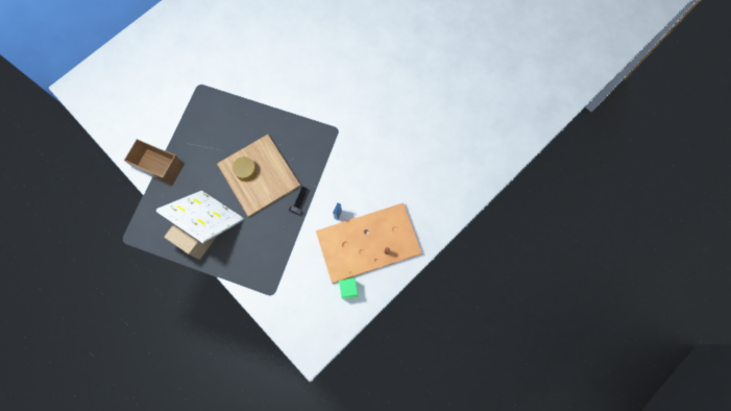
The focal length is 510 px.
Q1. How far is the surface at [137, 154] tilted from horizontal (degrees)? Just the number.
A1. 89

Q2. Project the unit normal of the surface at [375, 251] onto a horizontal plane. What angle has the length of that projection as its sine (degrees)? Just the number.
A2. 0

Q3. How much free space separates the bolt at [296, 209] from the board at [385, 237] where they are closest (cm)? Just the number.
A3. 5.4

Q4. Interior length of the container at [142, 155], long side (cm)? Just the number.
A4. 10.1

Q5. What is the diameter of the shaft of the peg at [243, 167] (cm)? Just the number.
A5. 5.2

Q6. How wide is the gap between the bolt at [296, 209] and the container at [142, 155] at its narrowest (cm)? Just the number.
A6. 28.7

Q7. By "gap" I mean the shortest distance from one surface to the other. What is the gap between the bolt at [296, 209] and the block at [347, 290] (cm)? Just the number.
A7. 18.5

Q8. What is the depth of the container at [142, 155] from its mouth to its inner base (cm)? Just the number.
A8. 6.0

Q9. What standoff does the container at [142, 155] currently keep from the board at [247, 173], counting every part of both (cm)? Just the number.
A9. 8.3

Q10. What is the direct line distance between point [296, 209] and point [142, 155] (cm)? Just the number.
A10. 41.3

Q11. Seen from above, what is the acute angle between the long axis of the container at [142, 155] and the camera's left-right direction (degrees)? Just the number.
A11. 24

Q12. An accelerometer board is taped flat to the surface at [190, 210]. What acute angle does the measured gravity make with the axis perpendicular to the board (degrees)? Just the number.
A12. 52

